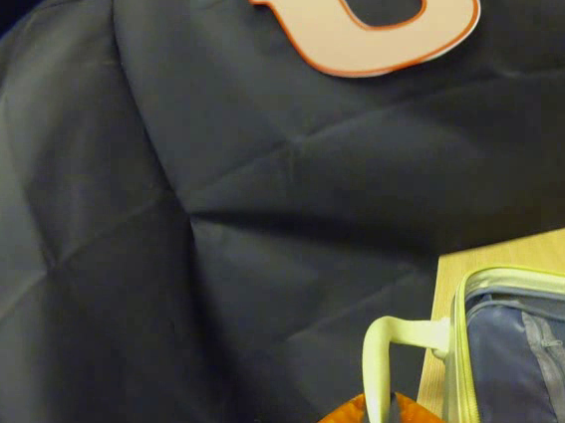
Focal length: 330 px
For the point at (237, 60) and the point at (239, 342), which is farther from the camera? The point at (239, 342)
From the camera's point of view, is the point at (391, 43) or the point at (228, 163) farther away? The point at (228, 163)
What distance separates the point at (353, 173) from the camera? (in cm) 50.7 cm
Need the farther of the point at (151, 68) and the point at (387, 45) from the camera. The point at (151, 68)
How long would a straight line from the point at (391, 43) to the point at (239, 342) be? (in cm) 65.2 cm
